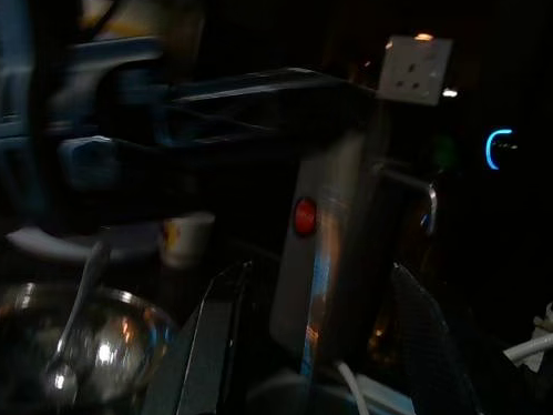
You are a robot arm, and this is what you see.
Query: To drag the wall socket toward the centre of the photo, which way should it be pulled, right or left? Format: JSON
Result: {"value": "left"}
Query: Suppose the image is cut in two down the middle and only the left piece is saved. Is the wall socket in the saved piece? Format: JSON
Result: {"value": "no"}
